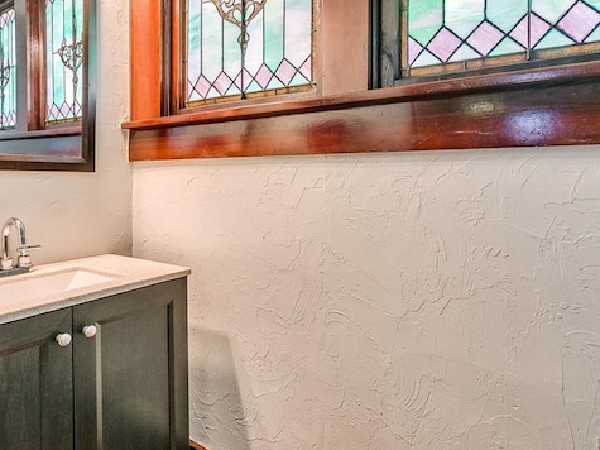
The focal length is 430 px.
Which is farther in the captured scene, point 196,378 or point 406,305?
point 196,378

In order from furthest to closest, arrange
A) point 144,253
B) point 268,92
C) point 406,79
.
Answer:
point 144,253, point 268,92, point 406,79

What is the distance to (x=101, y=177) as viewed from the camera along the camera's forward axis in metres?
1.52

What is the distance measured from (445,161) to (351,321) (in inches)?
18.4

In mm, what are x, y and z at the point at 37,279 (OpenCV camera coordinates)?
(-776, 161, 1241)

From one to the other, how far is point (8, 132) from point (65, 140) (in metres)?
0.18

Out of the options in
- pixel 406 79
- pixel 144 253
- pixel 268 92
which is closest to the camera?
pixel 406 79

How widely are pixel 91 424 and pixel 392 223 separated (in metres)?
0.88

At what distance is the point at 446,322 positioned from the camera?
3.36 ft

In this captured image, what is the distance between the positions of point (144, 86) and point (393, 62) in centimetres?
92

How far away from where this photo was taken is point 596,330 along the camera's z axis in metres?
0.87

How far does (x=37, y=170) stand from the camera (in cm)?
132

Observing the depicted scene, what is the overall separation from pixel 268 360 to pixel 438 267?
60 cm

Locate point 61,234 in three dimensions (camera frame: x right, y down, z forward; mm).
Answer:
(-801, 31, 1404)

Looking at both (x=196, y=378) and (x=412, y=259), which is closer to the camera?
(x=412, y=259)

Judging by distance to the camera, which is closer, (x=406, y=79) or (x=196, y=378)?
(x=406, y=79)

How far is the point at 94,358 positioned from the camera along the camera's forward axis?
41.3 inches

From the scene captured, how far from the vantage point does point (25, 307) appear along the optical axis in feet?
2.95

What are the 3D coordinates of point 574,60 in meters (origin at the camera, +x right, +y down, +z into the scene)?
(0.56, -0.34, 0.90)

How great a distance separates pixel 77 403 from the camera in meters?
1.02

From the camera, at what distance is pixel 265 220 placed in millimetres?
1281

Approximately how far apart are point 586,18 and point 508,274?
54 cm

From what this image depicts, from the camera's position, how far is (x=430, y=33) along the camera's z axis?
1.06 meters
